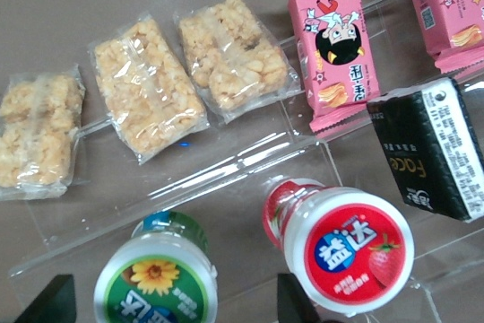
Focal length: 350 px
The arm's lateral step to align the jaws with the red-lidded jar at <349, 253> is 7.5 centimetres to the right.
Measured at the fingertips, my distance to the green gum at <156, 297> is 1.3 centimetres.
